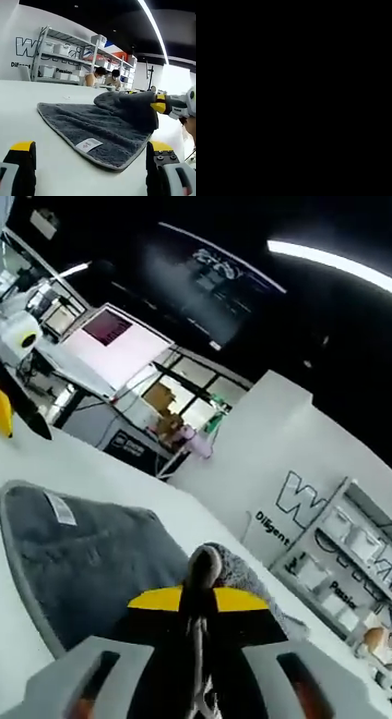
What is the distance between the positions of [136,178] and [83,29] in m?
3.620

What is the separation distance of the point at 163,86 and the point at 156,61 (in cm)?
156.7

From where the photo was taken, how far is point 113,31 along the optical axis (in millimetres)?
3176

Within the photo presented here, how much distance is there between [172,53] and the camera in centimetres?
382.5

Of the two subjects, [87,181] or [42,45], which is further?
[42,45]

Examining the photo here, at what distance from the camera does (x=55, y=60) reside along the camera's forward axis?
2.547 metres

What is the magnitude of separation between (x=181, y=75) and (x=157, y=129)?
6.411 metres

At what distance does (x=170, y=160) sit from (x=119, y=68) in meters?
4.372

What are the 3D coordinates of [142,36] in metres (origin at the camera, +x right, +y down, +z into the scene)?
(1.735, -2.345, 3.262)

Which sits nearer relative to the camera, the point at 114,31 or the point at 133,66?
the point at 114,31

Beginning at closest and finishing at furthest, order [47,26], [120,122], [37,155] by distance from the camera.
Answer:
1. [37,155]
2. [120,122]
3. [47,26]

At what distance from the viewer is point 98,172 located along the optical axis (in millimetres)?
135

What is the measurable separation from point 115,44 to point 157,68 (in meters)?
3.221

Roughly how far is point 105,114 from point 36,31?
2734mm

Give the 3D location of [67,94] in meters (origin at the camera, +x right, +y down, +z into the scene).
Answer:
(-0.201, -0.022, 0.666)

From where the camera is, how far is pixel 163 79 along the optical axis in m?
5.321

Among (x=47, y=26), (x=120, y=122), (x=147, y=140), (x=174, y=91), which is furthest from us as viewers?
(x=174, y=91)

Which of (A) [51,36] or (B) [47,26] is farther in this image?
(A) [51,36]

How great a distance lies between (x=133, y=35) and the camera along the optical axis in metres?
3.297

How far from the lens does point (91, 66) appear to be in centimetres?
273.3

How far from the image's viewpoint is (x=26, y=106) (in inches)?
12.45

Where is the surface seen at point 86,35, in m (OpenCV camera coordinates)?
(-0.382, -2.064, 2.987)

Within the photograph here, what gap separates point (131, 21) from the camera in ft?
8.057
